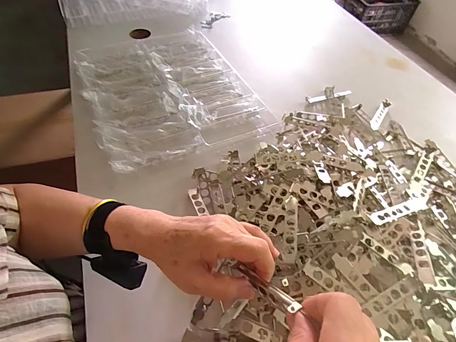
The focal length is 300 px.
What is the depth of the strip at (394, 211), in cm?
47.5
